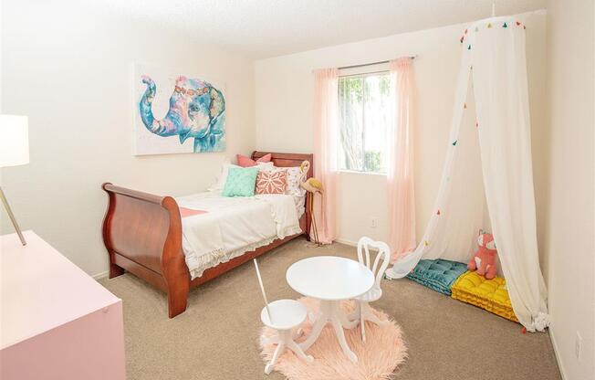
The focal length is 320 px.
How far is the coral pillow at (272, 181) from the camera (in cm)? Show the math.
Endpoints: (255, 182), (287, 182)
Physical span ≈ 36.9 cm
Apparent span = 287 − 255 = 32 px
Distance from the camera = focal length × physical span ÷ apparent span = 320 × 36.9 ÷ 32 = 369.0 cm
